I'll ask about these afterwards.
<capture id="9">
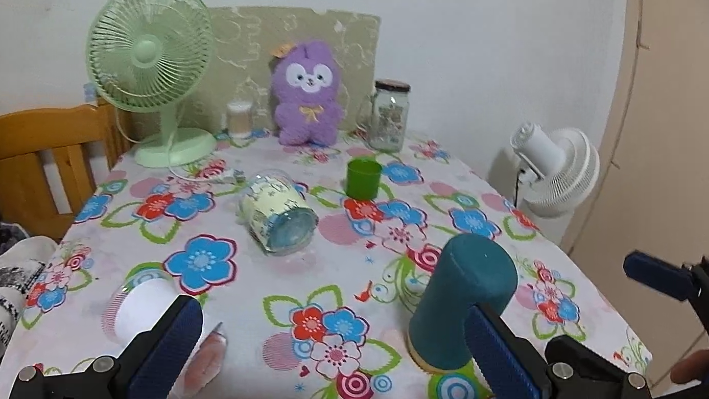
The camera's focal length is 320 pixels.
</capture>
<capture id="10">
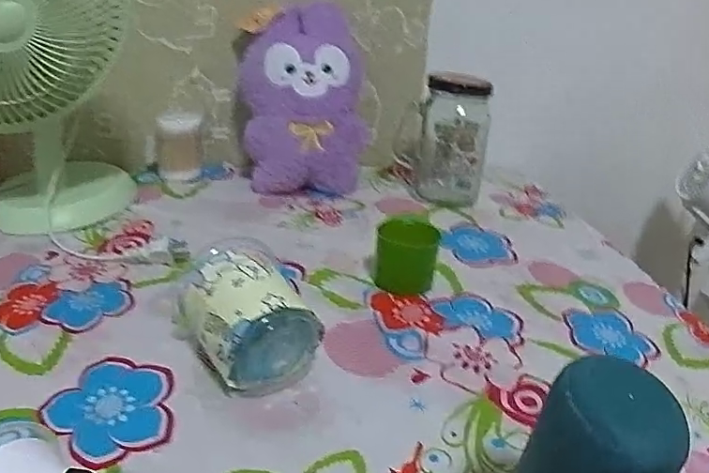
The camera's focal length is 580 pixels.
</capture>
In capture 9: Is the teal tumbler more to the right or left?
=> right
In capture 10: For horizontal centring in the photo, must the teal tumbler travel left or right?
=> left
